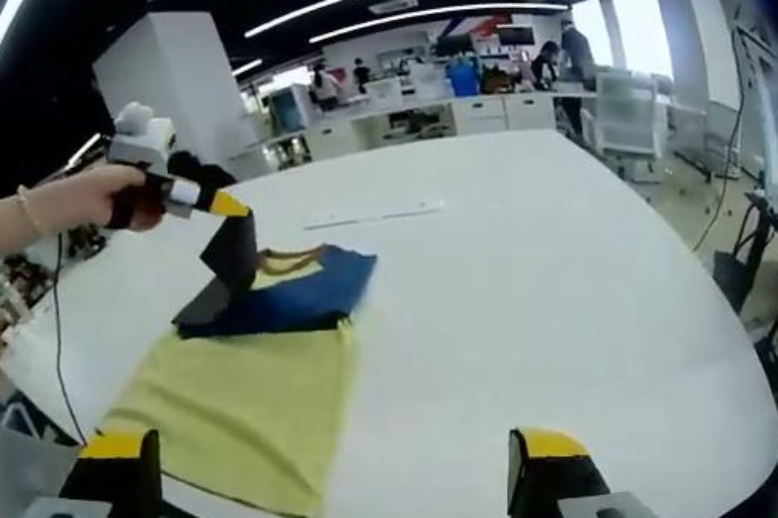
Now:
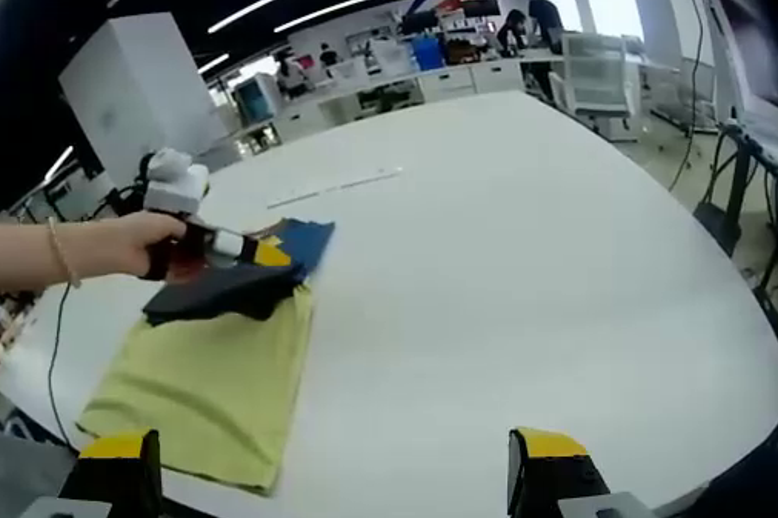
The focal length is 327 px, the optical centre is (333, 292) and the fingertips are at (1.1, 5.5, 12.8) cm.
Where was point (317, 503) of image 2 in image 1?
out of view
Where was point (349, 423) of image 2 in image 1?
[394, 460]
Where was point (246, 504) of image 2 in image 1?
out of view
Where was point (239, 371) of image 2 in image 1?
[280, 398]
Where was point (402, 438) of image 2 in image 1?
[443, 478]
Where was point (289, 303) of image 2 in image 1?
[334, 335]
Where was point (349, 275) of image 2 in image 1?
[394, 313]
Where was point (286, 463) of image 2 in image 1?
[330, 494]
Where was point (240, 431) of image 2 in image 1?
[281, 458]
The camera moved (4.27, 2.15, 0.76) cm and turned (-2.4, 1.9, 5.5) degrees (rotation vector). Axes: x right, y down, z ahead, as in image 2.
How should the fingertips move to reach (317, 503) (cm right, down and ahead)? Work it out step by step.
Match in image 1: out of view, so can't triangulate
Estimated depth ≈ 19.7 cm
Right of the camera ≈ -1.2 cm
Down from the camera ≈ 15.0 cm
From the fingertips = (right, down, depth) - fingertips = (-1.2, 15.0, 19.7) - (1.1, 5.5, 12.8) = (-2.3, 9.5, 6.9) cm
Between the fingers? no
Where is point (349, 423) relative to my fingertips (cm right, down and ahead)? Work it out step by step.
Match in image 1: (394, 460)
Lens distortion: too large to triangulate
Estimated depth ≈ 24.1 cm
Right of the camera ≈ 1.2 cm
Down from the camera ≈ 10.3 cm
From the fingertips = (right, down, depth) - fingertips = (1.2, 10.3, 24.1) - (1.1, 5.5, 12.8) = (0.1, 4.8, 11.3) cm
Between the fingers? no
